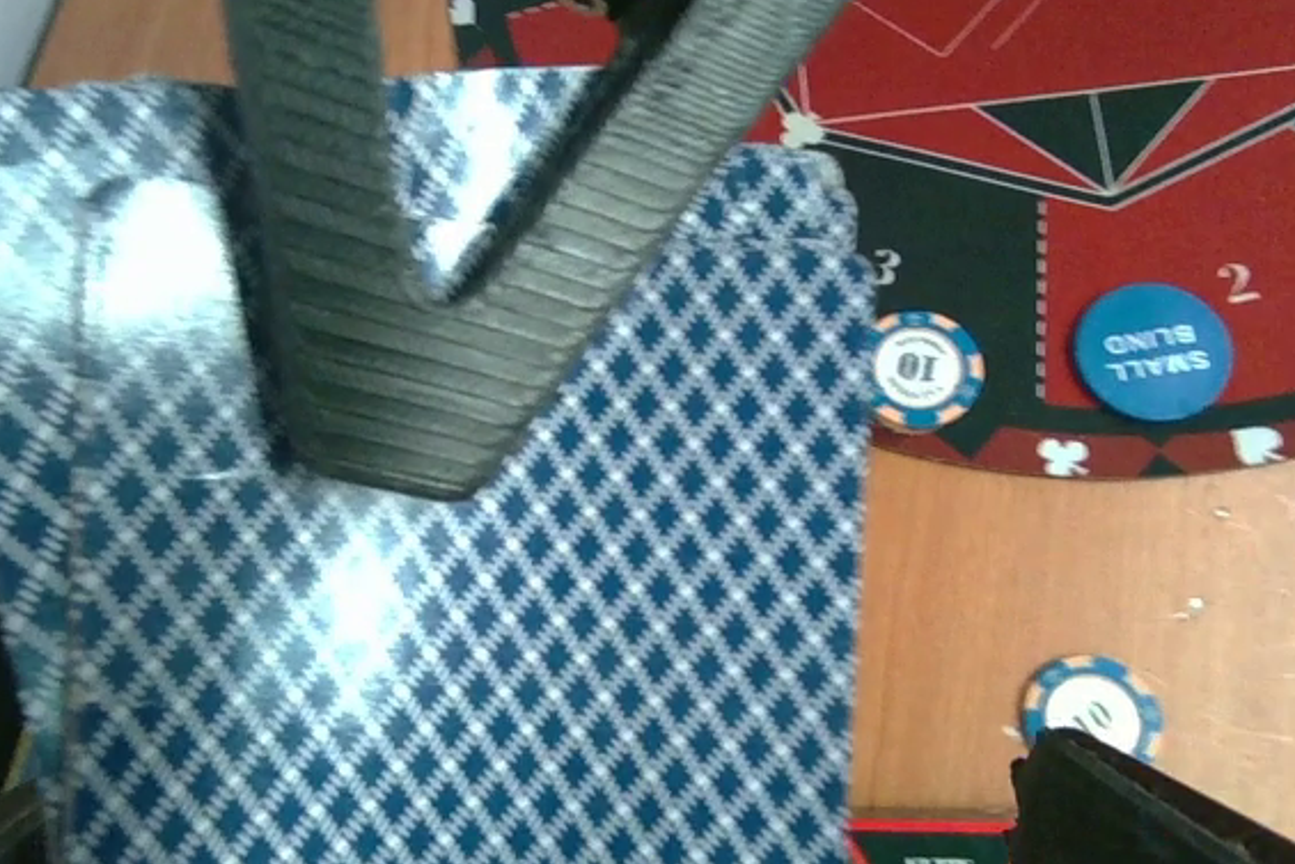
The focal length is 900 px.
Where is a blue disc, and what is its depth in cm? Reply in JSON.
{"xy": [1154, 351], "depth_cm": 29.8}
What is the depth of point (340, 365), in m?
0.07
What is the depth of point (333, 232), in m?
0.06
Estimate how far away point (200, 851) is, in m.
0.07
